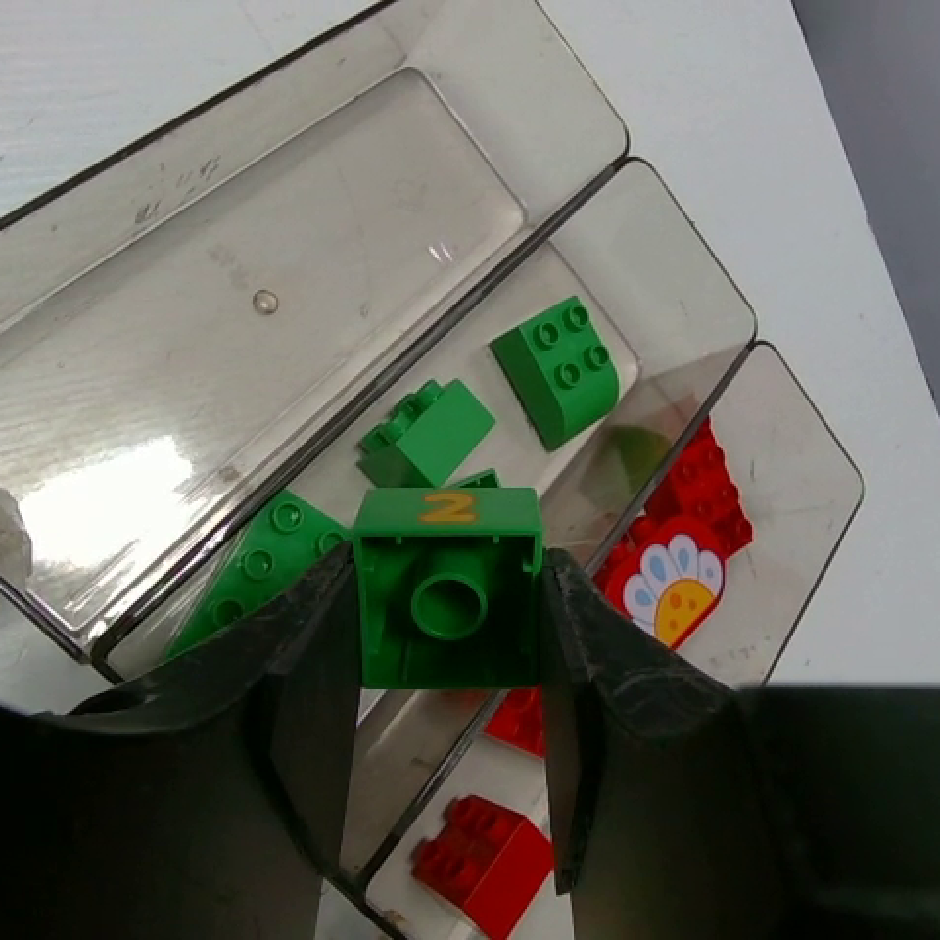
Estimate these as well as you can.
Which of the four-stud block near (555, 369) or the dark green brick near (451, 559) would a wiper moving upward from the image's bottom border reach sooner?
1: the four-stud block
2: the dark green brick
2
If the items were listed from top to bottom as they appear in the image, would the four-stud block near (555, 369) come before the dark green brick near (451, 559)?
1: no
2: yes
2
